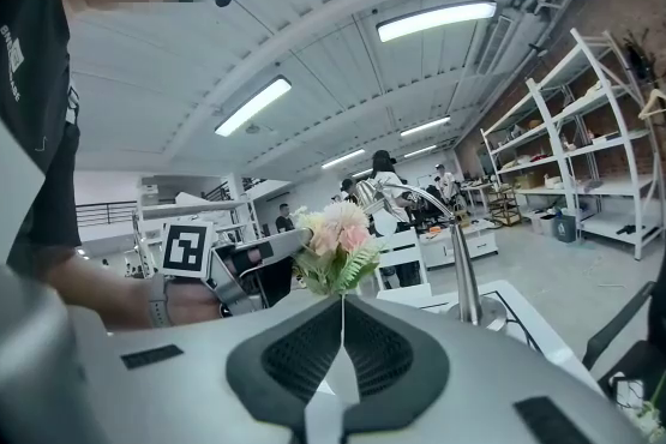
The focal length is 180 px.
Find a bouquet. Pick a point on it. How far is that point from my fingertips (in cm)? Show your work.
Where the fingertips would meet: at (335, 294), depth ≈ 10.7 cm
Bouquet: at (342, 251), depth ≈ 21.7 cm
Ahead = object depth − fingertip depth = 21.7 − 10.7 = 11.0 cm
Right of the fingertips ≈ 0.2 cm
Down from the fingertips ≈ -0.2 cm
Distance = √(ahead² + right² + down²) = √(11.0² + 0.2² + (-0.2)²) = 11.0 cm
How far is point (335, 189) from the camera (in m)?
5.01
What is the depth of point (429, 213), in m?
4.46
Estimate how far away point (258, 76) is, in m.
1.70
